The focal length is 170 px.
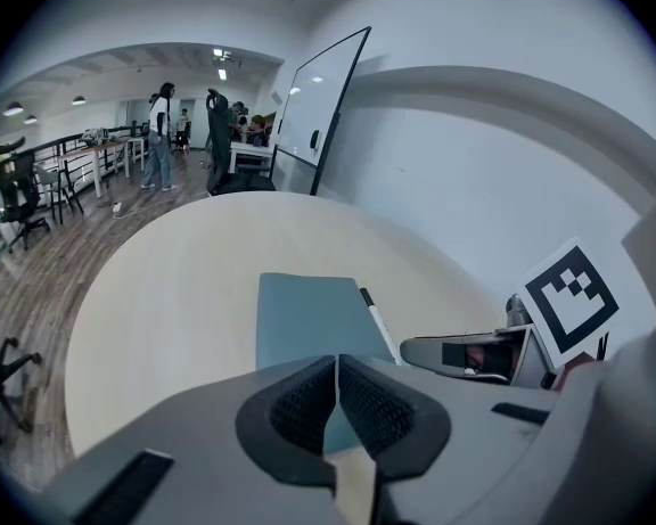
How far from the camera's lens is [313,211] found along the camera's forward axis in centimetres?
56.4

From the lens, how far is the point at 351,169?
1191mm

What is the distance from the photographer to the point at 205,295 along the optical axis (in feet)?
0.66

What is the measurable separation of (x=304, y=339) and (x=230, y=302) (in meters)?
0.11

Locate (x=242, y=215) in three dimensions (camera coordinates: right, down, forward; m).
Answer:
(-0.214, -0.118, 0.403)

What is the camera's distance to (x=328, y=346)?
0.18 metres

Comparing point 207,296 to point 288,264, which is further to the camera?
point 288,264

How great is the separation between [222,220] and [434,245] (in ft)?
2.69

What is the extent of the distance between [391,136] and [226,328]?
118.0 cm

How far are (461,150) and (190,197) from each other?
324.0 centimetres

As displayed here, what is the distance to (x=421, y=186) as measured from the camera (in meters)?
0.75

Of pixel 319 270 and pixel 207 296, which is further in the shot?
pixel 319 270

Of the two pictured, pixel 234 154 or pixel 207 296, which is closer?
pixel 207 296

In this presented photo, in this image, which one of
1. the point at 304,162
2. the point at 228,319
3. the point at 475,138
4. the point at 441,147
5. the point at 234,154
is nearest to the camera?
the point at 228,319

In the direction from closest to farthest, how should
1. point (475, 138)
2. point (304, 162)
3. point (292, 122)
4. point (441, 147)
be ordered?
1. point (475, 138)
2. point (441, 147)
3. point (304, 162)
4. point (292, 122)

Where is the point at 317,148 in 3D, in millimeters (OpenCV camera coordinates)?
(-70, -680, 932)

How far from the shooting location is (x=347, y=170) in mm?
1223

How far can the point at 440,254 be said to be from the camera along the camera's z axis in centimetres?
63.3

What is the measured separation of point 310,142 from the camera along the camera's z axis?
0.94 m

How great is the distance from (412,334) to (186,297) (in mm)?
332

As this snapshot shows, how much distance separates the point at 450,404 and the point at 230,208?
524 millimetres

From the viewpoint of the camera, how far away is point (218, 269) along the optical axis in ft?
0.80

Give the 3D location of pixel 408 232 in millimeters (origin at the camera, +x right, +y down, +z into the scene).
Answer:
(358, -136, 722)
